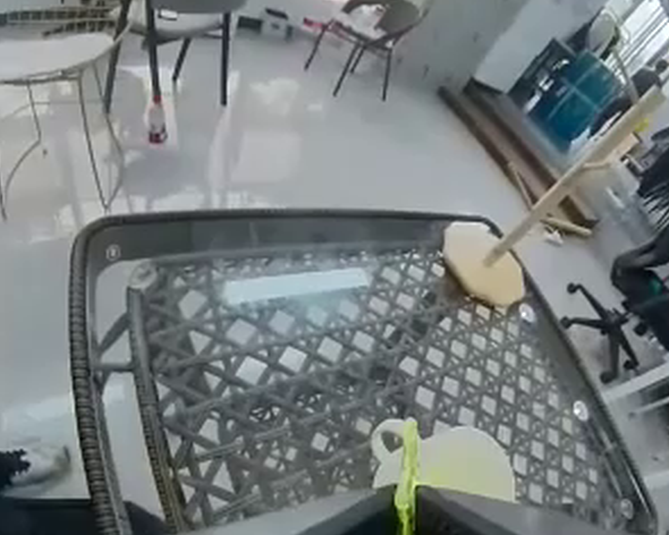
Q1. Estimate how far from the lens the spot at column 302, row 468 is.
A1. ~24.8 centimetres

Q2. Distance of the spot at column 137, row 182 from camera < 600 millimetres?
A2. no

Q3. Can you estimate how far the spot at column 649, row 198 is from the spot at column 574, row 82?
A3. ~159.2 centimetres

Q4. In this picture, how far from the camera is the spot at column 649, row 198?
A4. ~285.9 centimetres

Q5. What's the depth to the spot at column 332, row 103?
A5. ~204.4 centimetres

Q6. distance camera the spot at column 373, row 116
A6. ~210.2 centimetres

